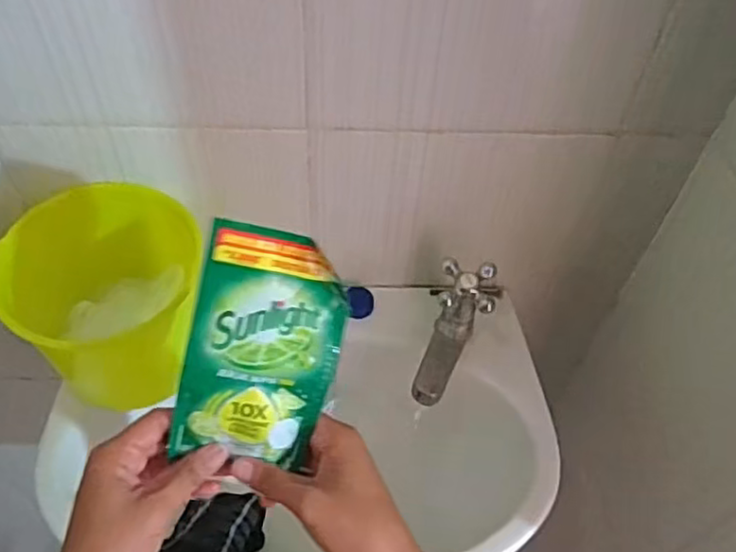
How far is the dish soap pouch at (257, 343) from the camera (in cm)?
40.8
